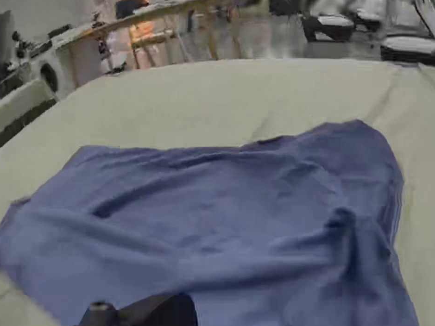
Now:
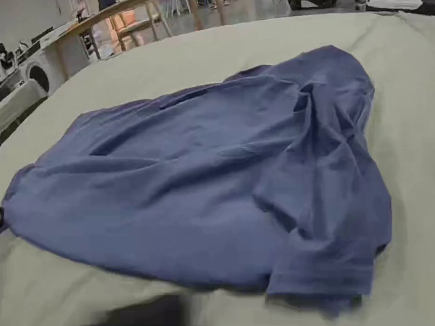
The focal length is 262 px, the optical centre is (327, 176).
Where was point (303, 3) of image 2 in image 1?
[318, 35]
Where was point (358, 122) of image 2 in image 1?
[391, 233]
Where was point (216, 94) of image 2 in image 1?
[232, 164]
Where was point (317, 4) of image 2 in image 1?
[332, 38]
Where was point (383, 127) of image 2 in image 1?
[413, 230]
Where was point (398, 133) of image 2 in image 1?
[428, 240]
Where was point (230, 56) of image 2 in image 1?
[247, 106]
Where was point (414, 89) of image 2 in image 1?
out of view
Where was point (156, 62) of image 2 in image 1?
[168, 95]
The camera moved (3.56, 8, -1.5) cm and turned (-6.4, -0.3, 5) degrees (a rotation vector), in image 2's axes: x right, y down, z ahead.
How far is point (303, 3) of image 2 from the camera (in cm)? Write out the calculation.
Match in image 1: (318, 35)
Lens distortion: too large to triangulate
Depth ~ 303.7 cm
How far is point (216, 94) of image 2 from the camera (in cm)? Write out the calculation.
Match in image 1: (232, 164)
Lens distortion: too large to triangulate
Depth ~ 36.6 cm
